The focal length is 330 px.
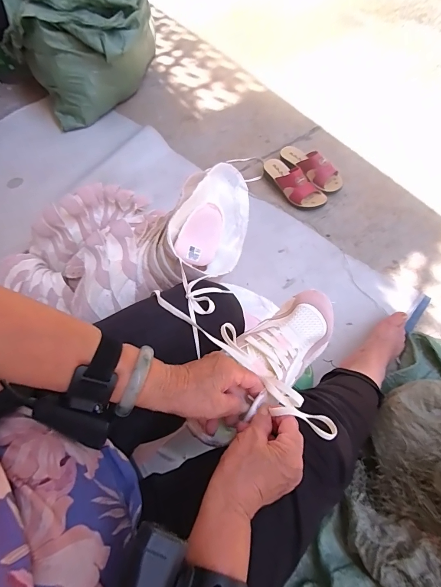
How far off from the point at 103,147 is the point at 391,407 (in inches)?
45.08

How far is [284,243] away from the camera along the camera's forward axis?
0.873 metres

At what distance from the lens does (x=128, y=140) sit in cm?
111.7

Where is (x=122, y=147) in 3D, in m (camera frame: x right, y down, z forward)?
(-0.325, -0.497, 1.093)

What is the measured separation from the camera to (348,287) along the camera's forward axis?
79.5 cm

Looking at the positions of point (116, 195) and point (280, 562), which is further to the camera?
point (116, 195)

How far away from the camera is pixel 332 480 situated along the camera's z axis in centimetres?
35.6

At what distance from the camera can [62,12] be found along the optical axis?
0.939 m

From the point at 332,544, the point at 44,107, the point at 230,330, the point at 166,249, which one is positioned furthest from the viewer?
the point at 44,107

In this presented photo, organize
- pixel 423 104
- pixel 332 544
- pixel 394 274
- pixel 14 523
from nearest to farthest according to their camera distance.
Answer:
pixel 14 523
pixel 332 544
pixel 394 274
pixel 423 104

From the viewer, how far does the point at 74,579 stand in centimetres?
25.0

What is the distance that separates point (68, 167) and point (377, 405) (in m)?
1.143

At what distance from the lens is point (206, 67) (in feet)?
4.258

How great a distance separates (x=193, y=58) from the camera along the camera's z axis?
52.00 inches

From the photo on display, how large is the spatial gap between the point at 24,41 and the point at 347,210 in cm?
111.0

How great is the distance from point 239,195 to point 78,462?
45.7 centimetres

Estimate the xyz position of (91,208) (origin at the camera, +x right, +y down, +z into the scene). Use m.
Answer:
(-0.314, -0.214, 0.810)

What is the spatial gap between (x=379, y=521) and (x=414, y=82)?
1620mm

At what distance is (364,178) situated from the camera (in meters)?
0.961

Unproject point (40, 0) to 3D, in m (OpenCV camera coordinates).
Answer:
(-0.521, -0.857, 0.927)

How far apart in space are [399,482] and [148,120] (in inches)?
49.84

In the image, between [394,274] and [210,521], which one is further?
[394,274]

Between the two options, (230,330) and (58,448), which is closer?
(58,448)
